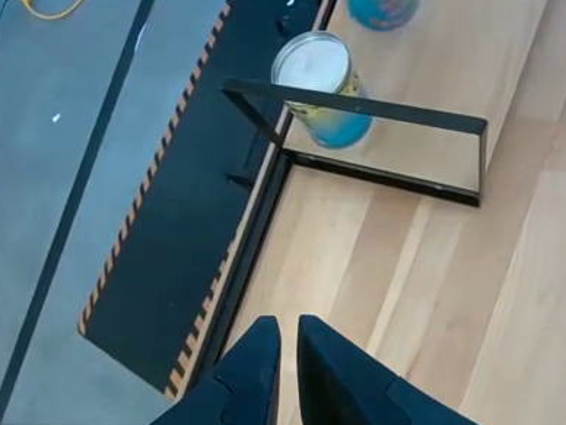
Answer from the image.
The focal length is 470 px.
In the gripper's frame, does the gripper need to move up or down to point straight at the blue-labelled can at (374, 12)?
up
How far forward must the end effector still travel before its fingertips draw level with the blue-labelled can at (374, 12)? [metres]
0.356
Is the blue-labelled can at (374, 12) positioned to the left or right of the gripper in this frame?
right
